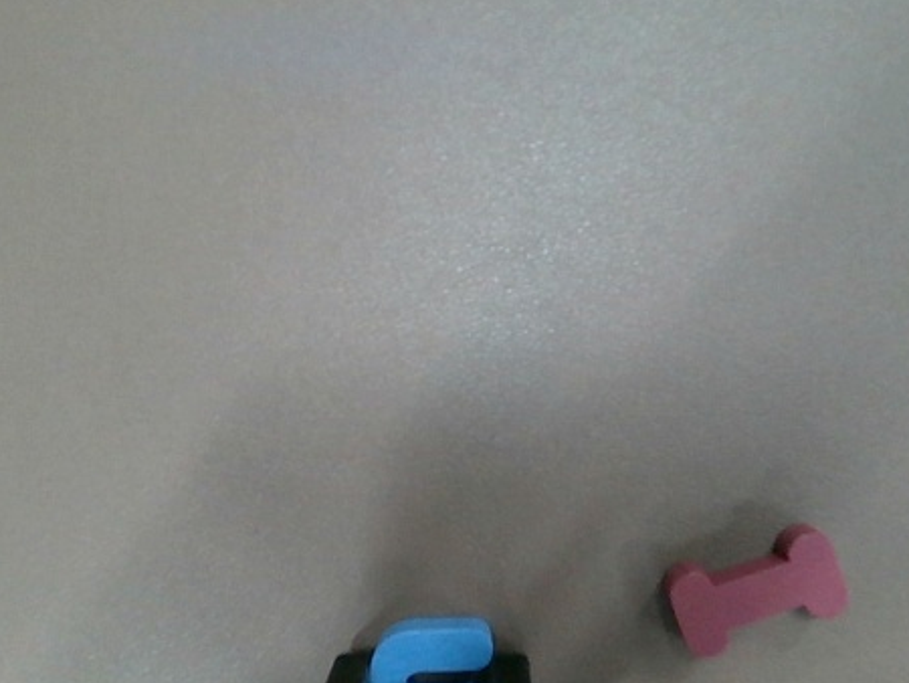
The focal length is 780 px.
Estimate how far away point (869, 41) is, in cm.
14.8
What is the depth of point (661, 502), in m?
0.153
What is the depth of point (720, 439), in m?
0.152
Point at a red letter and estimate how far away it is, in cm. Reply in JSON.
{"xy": [756, 587], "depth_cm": 14.5}
